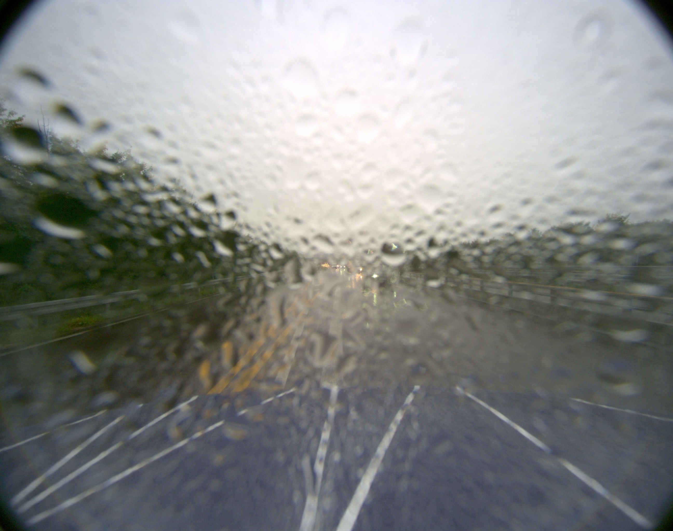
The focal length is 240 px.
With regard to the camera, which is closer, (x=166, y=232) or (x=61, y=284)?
(x=61, y=284)

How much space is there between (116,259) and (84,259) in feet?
6.06

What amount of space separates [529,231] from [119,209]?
62372mm

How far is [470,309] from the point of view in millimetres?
9126

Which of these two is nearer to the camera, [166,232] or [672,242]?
[166,232]

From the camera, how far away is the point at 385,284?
19.1m

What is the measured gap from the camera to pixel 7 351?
5171mm

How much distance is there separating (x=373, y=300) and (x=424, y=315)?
3.64m

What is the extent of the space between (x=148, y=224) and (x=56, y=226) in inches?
214

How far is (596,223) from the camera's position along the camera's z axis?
3626 cm

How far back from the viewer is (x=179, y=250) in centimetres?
1654

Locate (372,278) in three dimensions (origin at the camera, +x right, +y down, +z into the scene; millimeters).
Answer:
(2614, 767, 18022)

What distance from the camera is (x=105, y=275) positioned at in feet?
43.4

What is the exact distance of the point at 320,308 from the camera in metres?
9.09

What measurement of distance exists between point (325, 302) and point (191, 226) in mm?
15276

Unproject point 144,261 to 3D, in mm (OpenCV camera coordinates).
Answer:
(-11720, -379, 14343)

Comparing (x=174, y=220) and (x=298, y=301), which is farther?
(x=174, y=220)

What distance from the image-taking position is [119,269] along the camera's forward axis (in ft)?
40.4

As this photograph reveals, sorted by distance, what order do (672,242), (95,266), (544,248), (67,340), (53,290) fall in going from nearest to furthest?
(67,340) < (53,290) < (95,266) < (672,242) < (544,248)

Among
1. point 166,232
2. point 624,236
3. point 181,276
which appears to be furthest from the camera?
point 624,236

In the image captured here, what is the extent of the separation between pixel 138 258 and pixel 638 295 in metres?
25.3

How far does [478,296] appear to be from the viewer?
357 inches

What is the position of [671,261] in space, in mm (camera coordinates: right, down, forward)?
(37780, -770, 26770)
